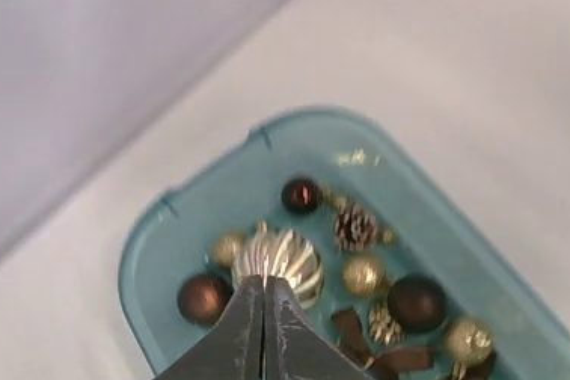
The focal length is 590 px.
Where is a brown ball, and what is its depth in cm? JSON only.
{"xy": [204, 296], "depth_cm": 49.5}
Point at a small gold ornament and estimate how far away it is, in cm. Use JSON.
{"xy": [469, 343], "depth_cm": 44.4}
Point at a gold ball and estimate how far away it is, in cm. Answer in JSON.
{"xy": [362, 273], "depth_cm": 47.8}
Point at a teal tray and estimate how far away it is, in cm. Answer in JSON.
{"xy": [329, 145], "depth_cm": 50.0}
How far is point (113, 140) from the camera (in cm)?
62.4
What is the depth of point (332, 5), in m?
0.625
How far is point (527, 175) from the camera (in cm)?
51.2
